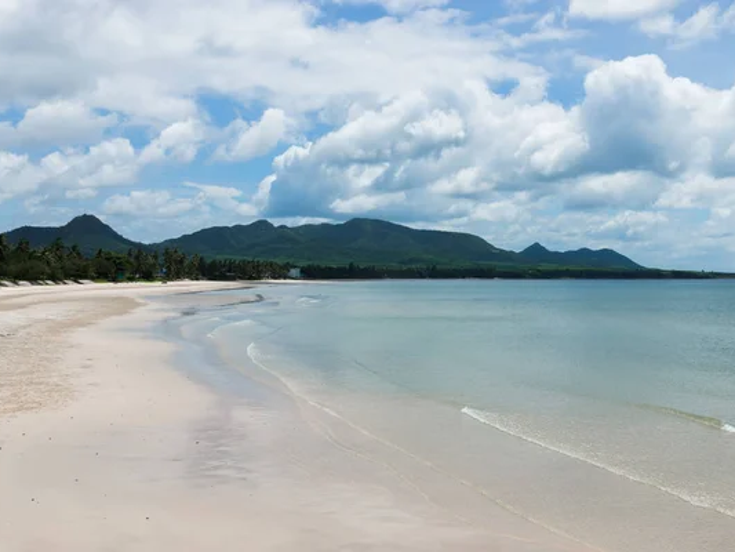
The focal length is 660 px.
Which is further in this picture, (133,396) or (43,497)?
(133,396)

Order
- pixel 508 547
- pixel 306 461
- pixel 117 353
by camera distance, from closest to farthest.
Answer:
pixel 508 547 → pixel 306 461 → pixel 117 353

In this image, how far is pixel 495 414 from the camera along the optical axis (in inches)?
697

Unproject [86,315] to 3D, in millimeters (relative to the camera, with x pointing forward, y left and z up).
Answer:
(49268, 20983, -2937)

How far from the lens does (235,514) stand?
29.7 ft

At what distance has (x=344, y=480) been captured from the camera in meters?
11.0

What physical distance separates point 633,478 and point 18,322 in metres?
37.3

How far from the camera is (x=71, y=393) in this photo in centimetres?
1732

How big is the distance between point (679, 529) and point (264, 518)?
5.81m

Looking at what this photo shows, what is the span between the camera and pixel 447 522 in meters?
9.20

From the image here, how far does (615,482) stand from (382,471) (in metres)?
4.10

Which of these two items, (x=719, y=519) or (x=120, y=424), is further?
(x=120, y=424)

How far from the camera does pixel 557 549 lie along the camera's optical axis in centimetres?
834

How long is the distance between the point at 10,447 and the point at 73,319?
35.4 meters

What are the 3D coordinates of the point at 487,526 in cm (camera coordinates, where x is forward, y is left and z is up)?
(914, -167, -348)

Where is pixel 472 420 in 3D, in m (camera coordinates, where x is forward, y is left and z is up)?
(16.81, -2.68, -3.68)

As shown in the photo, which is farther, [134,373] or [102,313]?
[102,313]

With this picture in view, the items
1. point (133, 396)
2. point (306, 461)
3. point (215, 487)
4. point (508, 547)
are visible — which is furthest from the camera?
point (133, 396)

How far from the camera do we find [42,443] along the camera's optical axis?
12.3 metres

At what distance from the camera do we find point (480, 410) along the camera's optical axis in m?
18.2

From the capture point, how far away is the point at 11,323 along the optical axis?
3789 cm

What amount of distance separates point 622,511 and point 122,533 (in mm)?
7158

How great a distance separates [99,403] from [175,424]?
9.38 ft
